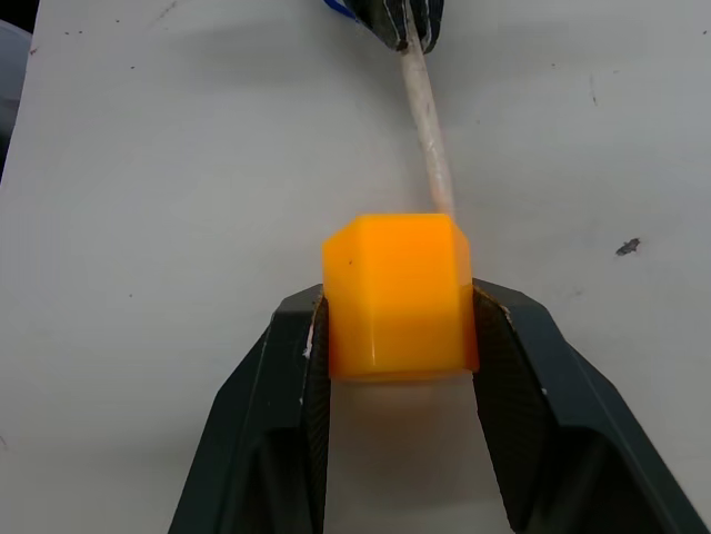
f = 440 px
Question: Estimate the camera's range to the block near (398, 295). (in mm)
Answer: 78 mm.

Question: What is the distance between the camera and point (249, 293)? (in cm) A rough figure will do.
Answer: 10 cm.

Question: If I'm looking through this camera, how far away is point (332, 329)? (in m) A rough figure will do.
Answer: 0.08 m.

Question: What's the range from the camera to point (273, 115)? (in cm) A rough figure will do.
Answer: 12 cm.

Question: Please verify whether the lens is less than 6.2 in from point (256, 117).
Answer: Yes.

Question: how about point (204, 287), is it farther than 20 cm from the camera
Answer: No.

